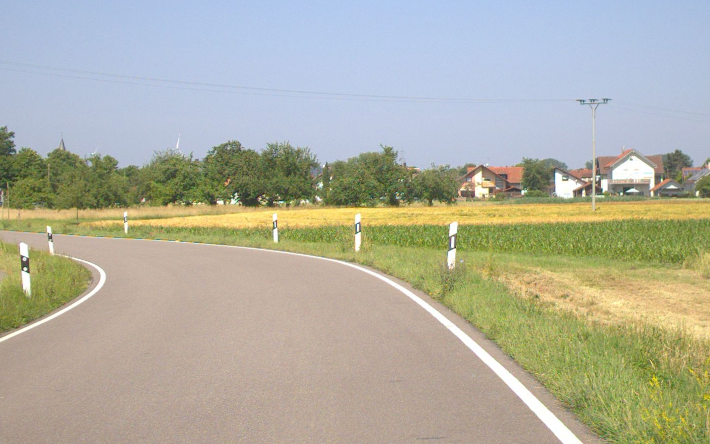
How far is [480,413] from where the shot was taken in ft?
38.7

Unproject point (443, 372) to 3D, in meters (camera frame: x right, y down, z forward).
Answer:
(0.75, 1.26, 14.37)

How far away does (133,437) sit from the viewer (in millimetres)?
11023

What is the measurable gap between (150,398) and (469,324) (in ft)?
22.3

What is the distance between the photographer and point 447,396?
12664 millimetres

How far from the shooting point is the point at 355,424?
449 inches

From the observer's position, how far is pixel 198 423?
11.6 m

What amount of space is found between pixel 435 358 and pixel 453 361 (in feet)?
1.05

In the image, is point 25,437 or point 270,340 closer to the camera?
point 25,437

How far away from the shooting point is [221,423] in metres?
11.5

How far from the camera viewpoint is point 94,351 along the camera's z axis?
1835 cm

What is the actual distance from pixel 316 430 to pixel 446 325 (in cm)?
847

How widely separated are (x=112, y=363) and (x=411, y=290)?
1041 cm

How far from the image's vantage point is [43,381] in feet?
49.9

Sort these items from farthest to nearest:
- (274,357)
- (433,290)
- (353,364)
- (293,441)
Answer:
(433,290) → (274,357) → (353,364) → (293,441)

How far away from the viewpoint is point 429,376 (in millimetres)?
14260

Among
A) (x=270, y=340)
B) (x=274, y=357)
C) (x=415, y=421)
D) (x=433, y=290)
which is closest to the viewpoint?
(x=415, y=421)

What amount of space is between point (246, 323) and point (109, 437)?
1058cm

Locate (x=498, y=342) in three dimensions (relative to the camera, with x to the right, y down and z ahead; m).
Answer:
(1.45, 1.21, 17.20)

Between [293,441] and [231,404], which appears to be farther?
[231,404]

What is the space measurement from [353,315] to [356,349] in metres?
4.90

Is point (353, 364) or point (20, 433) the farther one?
point (353, 364)

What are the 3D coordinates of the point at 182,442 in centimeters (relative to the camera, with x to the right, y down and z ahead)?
(-109, 138, 1074)
